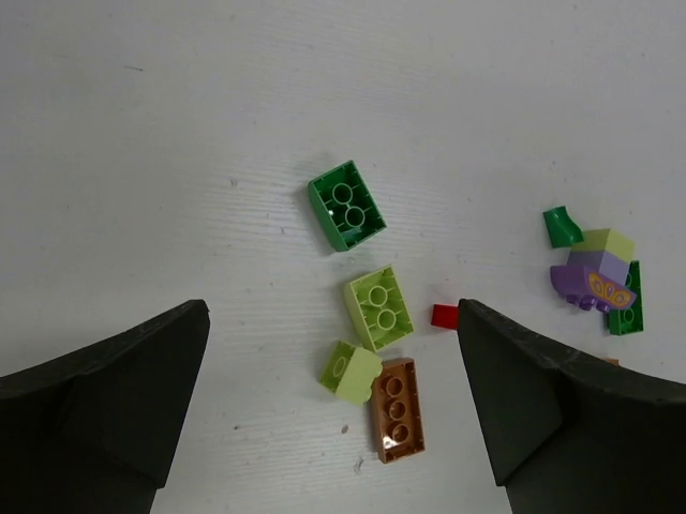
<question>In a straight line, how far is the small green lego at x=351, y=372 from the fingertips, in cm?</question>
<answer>Approximately 10.8 centimetres.</answer>
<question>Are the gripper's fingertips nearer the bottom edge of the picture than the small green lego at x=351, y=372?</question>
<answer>No.</answer>
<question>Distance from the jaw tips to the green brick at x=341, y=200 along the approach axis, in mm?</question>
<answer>Around 115 millimetres forward.</answer>
